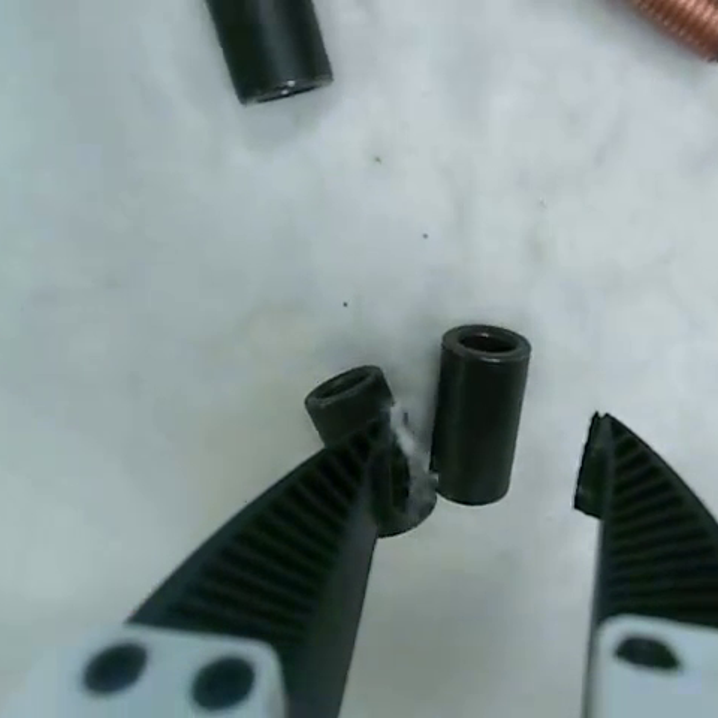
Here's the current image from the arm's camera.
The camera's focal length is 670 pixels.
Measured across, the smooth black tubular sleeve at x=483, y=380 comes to 20 millimeters.
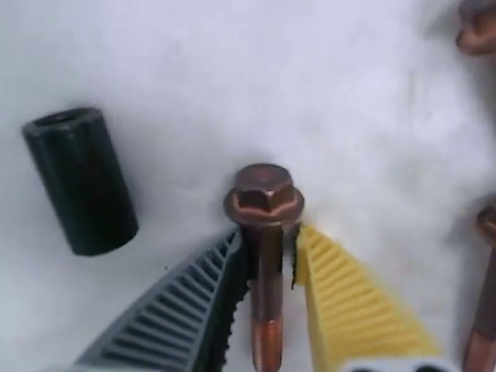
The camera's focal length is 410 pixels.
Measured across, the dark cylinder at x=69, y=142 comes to 19 millimeters.
